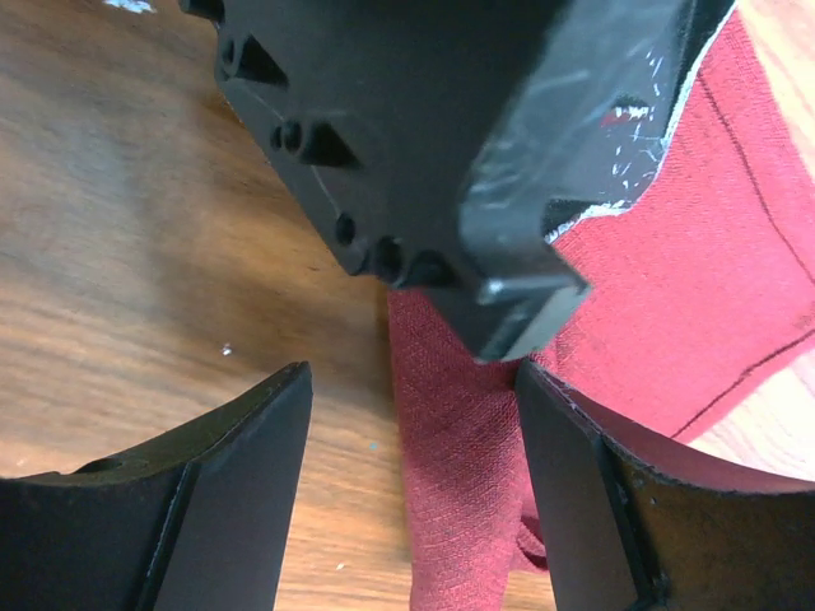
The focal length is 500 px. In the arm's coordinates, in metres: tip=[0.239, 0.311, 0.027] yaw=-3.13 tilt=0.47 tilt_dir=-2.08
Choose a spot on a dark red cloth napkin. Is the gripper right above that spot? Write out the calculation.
Dark red cloth napkin: pixel (701, 306)
Spot straight below the gripper: (411, 368)
Offset right in the image ≈ 0.119 m
Offset up in the image ≈ -0.001 m
Image right, in the arm's axes = (cos(yaw), sin(yaw)) = (cos(-3.13), sin(-3.13)) = (-1.000, -0.012)
Image up, in the arm's axes = (-sin(yaw), cos(yaw)) = (0.012, -1.000)
Move = offset right × image right + offset up × image up = 0.119 × (-1.000, -0.012) + (-0.001) × (0.012, -1.000) = (-0.119, 0.000) m
Goal = tip + move = (0.239, 0.311) + (-0.119, 0.000) = (0.120, 0.311) m
Length of the move = √((-0.119)² + 0.000²) = 0.119 m
Lined up (within 0.02 m)? 0.119 ≥ 0.02, so no
